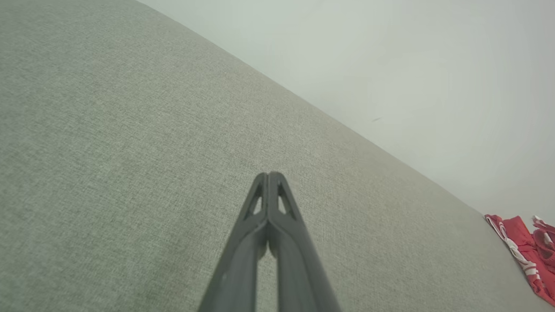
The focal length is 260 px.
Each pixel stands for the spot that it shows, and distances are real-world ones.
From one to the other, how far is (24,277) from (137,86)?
7.14 inches

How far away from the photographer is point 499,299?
321 millimetres

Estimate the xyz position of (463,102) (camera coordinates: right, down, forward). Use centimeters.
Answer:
(44.1, -12.6, 62.9)

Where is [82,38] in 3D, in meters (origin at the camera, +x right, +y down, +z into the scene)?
(-0.200, -0.122, 0.256)

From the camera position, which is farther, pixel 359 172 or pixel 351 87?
pixel 351 87

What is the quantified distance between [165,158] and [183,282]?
0.10 metres

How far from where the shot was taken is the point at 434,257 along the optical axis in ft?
0.99

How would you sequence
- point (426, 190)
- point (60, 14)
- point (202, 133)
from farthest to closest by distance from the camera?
point (426, 190) > point (60, 14) > point (202, 133)

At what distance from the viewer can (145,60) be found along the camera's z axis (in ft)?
0.92

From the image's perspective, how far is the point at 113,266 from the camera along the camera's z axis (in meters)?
0.13

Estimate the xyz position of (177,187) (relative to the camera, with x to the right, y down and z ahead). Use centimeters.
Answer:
(-7.4, 2.3, 18.8)

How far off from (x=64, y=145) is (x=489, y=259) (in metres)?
0.55

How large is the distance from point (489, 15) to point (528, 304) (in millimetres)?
536

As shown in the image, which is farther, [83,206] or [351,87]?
[351,87]

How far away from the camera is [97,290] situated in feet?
0.41

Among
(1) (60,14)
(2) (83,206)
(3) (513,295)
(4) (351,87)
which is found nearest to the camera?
(2) (83,206)

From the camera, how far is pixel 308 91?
64.3cm

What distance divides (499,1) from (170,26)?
625 millimetres

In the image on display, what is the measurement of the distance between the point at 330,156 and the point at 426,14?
1.400 feet

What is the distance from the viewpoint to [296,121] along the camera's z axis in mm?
358

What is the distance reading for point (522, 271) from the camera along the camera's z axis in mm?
446

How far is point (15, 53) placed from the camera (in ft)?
0.65

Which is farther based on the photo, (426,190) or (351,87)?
(351,87)
